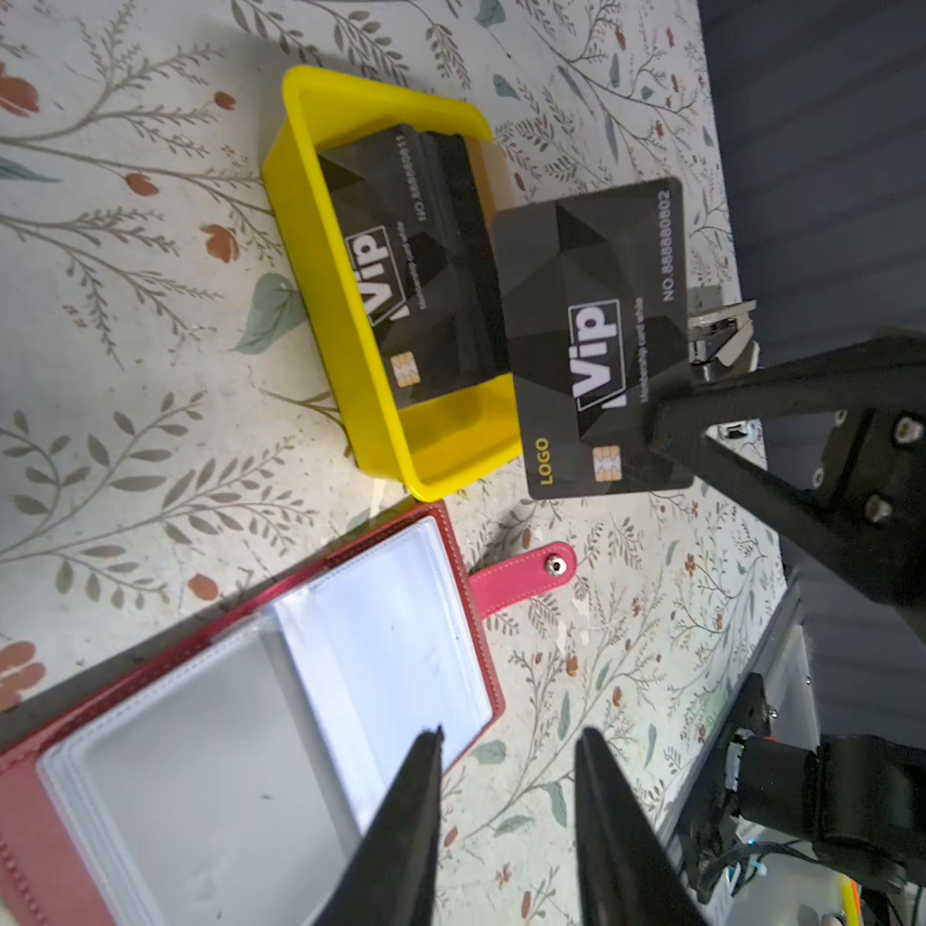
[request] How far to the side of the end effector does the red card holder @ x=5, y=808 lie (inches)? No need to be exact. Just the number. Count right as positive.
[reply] -5
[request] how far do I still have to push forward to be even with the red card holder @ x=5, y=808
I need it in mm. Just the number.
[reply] 11
